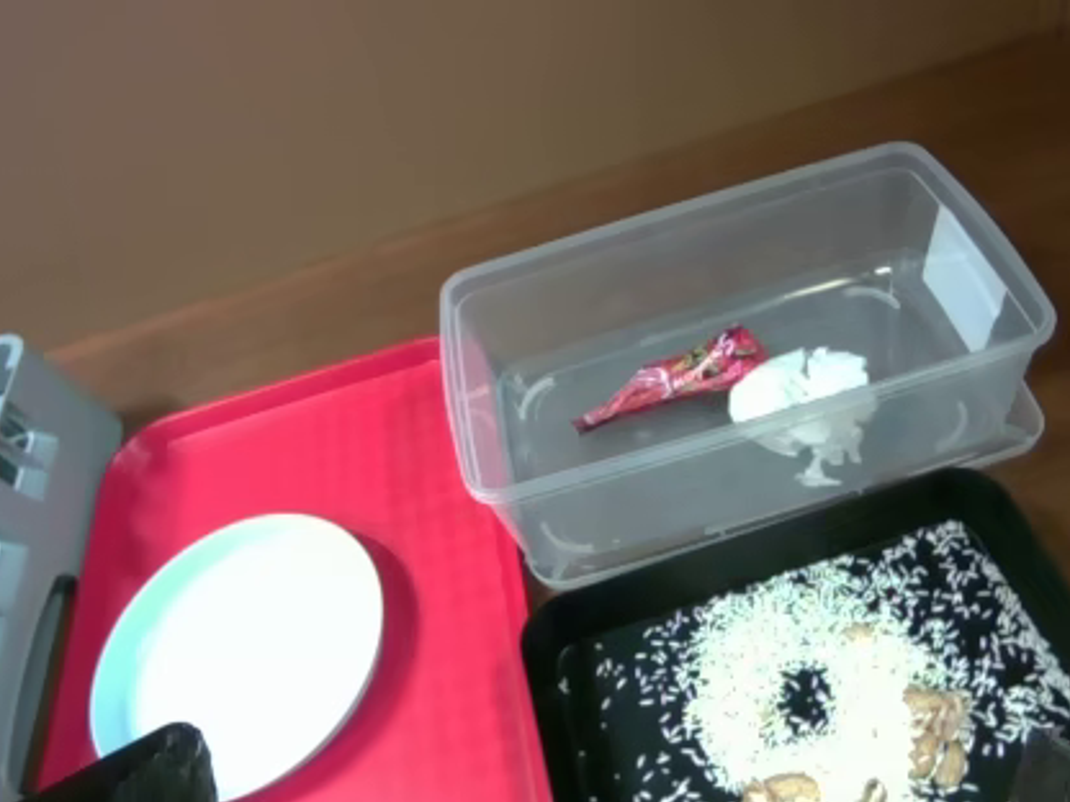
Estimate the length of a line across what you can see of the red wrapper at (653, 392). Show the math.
Real size ~ 13.1 cm
Opposite edges: (578, 426), (758, 345)
Size in the image = sqrt((758 - 578)**2 + (426 - 345)**2) = 197 px
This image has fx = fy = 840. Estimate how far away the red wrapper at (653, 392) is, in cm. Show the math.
Depth = focal length * real size / size in the image = 840 * 13.1 / 197 = 55.9 cm
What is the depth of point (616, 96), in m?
0.681
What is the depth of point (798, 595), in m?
0.464
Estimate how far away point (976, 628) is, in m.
0.434
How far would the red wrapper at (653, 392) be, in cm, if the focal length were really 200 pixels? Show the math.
Depth = focal length * real size / size in the image = 200 * 13.1 / 197 = 13.3 cm
